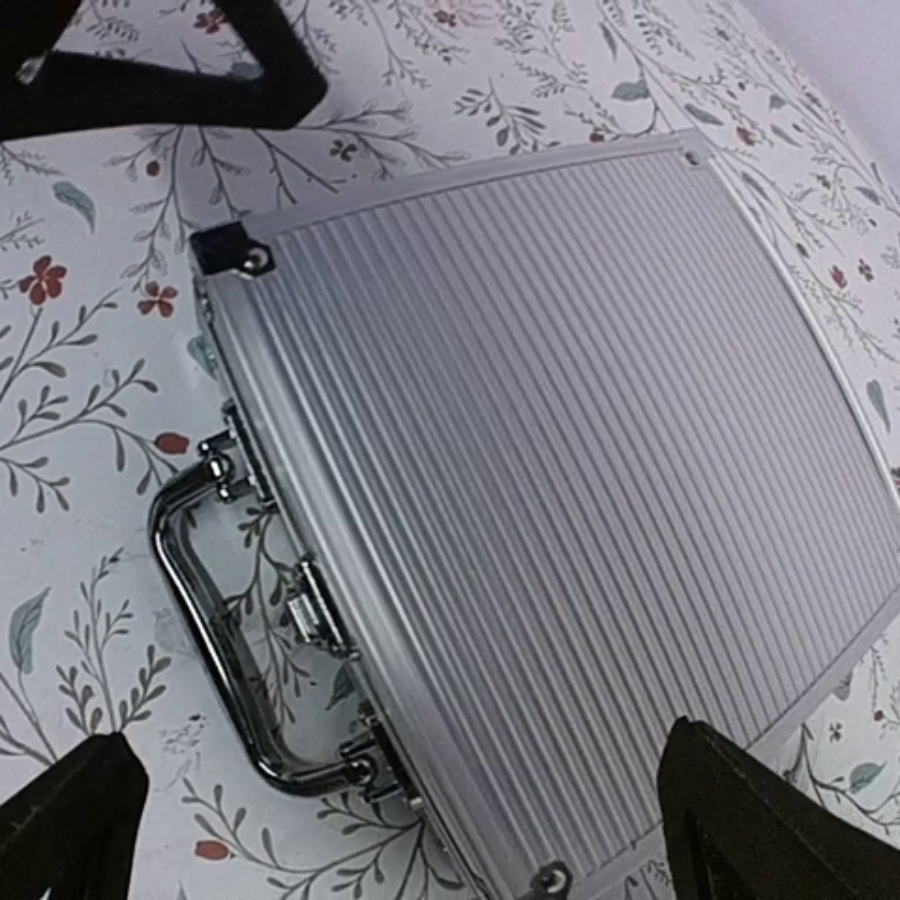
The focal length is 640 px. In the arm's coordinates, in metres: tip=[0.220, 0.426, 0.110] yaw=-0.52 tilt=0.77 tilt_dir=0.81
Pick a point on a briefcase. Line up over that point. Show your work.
Briefcase: at (546, 420)
Going straight down, the gripper lands at: (322, 709)
Gap right in the image: about 0.051 m
Gap up in the image: about 0.076 m
Image right, in the arm's axes = (cos(yaw), sin(yaw)) = (cos(-0.52), sin(-0.52)) = (0.868, -0.497)
Image up, in the arm's axes = (-sin(yaw), cos(yaw)) = (0.497, 0.868)
Move = gap right * image right + gap up * image up = 0.051 * (0.868, -0.497) + 0.076 * (0.497, 0.868) = (0.082, 0.041) m
Goal = tip + move = (0.220, 0.426) + (0.082, 0.041) = (0.302, 0.467) m
Distance to move = sqrt(0.082^2 + 0.041^2) = 0.092 m
Lined up already (within 0.02 m)? 0.092 >= 0.02, so no
